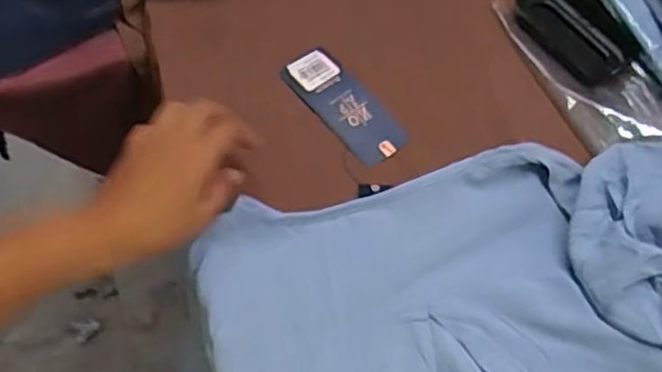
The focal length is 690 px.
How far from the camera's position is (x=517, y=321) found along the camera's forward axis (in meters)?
0.504

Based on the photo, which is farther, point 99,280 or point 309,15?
point 99,280

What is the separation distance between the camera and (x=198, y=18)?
620mm

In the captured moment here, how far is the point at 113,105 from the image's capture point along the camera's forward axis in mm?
638

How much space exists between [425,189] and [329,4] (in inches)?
8.33

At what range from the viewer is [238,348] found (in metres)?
0.486

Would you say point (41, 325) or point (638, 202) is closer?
point (638, 202)

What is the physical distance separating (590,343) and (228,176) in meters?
0.290

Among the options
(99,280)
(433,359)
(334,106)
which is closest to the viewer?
(433,359)

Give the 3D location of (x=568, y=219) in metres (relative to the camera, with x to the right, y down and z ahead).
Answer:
(0.183, 0.026, 0.532)

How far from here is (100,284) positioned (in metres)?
1.333

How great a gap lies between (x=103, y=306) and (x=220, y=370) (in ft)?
3.271

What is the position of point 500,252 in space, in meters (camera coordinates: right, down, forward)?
(0.129, 0.051, 0.527)

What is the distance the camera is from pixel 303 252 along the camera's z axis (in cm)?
51.9

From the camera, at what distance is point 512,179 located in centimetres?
55.1

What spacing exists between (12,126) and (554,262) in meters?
0.484

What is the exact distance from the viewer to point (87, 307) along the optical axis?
1.394 m

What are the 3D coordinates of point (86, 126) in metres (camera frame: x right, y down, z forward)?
(-0.230, -0.056, 0.648)

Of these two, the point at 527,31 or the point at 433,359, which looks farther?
the point at 527,31

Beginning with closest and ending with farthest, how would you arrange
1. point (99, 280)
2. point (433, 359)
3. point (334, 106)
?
point (433, 359) < point (334, 106) < point (99, 280)

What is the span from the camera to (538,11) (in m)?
0.634

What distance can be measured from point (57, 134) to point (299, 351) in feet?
1.079

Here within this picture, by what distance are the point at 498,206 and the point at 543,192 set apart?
3.7 centimetres
